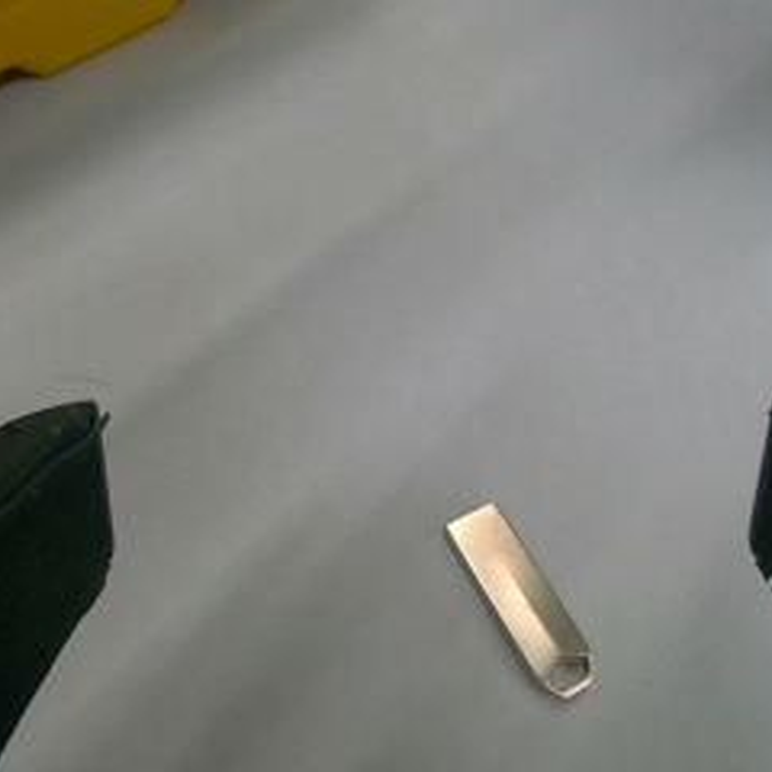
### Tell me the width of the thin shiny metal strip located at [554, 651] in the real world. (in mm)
12mm

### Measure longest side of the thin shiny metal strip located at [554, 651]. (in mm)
39mm

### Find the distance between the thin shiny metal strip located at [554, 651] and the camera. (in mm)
129mm

